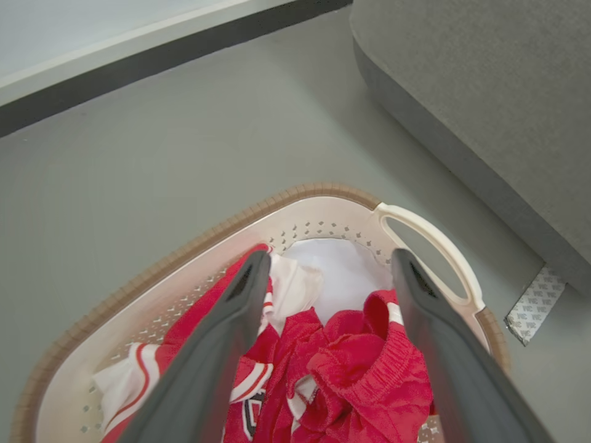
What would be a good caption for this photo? A robot gripper hovers over a basket of red and white clothes.
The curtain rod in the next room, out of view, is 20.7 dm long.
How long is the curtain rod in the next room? 20.7 dm
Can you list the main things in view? Basket, red and white clothes, grey upholstered furniture, floor, gripper fingers
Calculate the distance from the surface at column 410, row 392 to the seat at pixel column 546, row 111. Roughly 273 mm.
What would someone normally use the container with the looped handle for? It is normally used for holding and carrying laundry.
